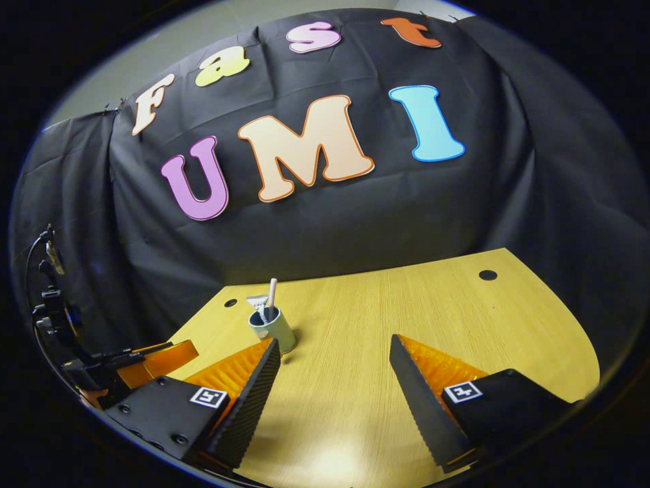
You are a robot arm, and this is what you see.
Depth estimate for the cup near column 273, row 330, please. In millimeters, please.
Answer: 402 mm
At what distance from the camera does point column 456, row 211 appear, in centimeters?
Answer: 58.0 cm
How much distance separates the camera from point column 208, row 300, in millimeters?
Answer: 811 mm
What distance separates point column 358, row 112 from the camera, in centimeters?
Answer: 52.4 cm
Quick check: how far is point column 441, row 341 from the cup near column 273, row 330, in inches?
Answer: 13.1 in
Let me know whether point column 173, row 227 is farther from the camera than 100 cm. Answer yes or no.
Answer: no
